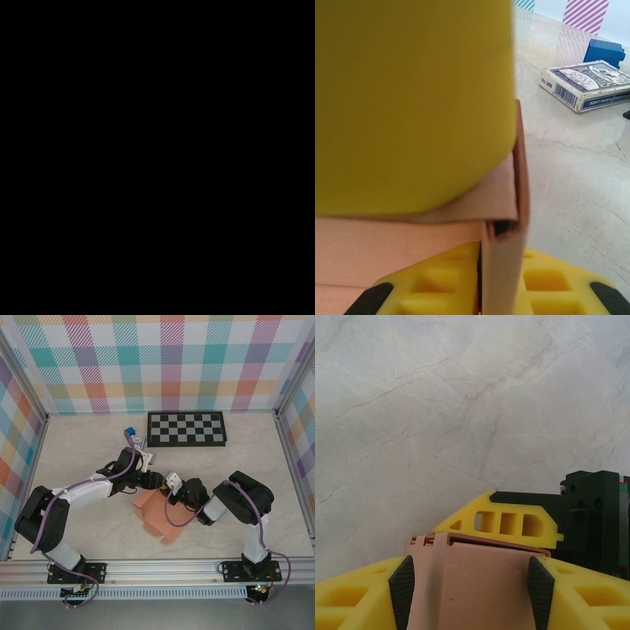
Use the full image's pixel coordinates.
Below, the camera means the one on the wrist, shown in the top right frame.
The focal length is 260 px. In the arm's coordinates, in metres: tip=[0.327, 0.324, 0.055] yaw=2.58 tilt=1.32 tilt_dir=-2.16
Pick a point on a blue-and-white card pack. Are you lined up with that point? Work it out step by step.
Blue-and-white card pack: pixel (592, 83)
Going straight down, the gripper lands at: (481, 301)
Gap right in the image ≈ 0.107 m
Gap up in the image ≈ 0.198 m
Image right, in the arm's axes = (cos(yaw), sin(yaw)) = (cos(2.58), sin(2.58)) = (-0.846, 0.533)
Image up, in the arm's axes = (-sin(yaw), cos(yaw)) = (-0.533, -0.846)
Move = gap right × image right + gap up × image up = 0.107 × (-0.846, 0.533) + 0.198 × (-0.533, -0.846) = (-0.196, -0.110) m
New position = tip + move = (0.327, 0.324) + (-0.196, -0.110) = (0.131, 0.214) m
Distance to move = √((-0.196)² + (-0.110)²) = 0.225 m
Lined up (within 0.02 m)? 0.225 ≥ 0.02, so no
